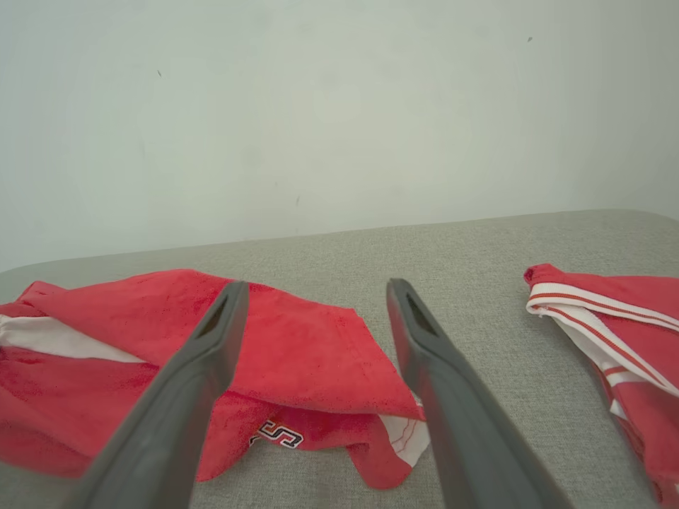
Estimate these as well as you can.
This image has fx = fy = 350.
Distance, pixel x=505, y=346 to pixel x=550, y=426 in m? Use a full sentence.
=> Measured point to point, pixel x=505, y=346 and pixel x=550, y=426 are 0.062 m apart.
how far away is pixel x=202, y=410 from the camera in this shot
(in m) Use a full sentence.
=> Measured from the camera, pixel x=202, y=410 is 0.072 m away.
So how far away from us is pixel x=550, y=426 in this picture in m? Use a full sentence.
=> By my estimate, pixel x=550, y=426 is 0.185 m from the camera.
